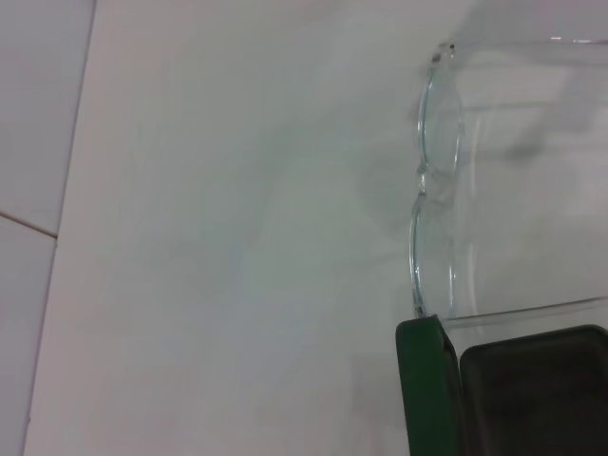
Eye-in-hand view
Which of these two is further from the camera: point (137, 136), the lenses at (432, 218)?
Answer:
Point (137, 136).
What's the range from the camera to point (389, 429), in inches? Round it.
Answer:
Roughly 11 inches.
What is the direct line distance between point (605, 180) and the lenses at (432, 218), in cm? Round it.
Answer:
Roughly 8 centimeters.
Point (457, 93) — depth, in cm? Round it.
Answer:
Roughly 33 centimeters.
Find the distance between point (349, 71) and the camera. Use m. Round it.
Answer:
Roughly 0.38 meters.
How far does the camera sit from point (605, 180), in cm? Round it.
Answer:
Roughly 27 centimeters.
